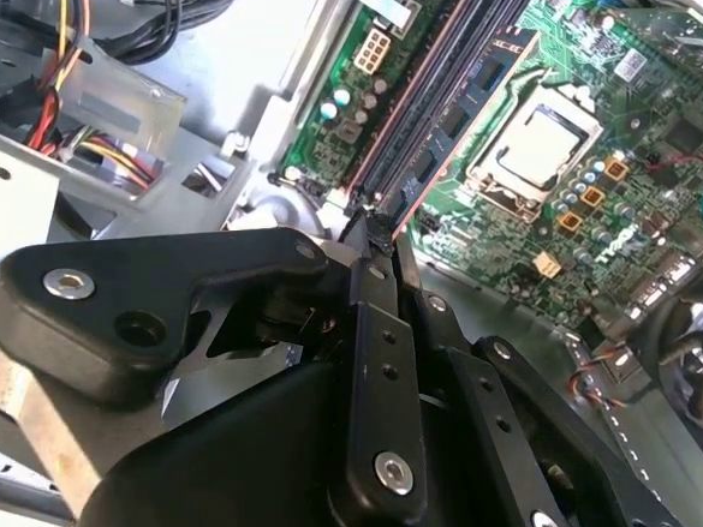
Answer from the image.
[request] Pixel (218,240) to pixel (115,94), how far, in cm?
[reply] 15.4 cm
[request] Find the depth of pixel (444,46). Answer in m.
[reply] 0.231 m
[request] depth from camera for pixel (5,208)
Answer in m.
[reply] 0.128 m
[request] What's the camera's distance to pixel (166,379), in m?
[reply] 0.070 m
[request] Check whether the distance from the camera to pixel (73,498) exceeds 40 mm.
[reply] yes
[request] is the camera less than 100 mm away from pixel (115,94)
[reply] no
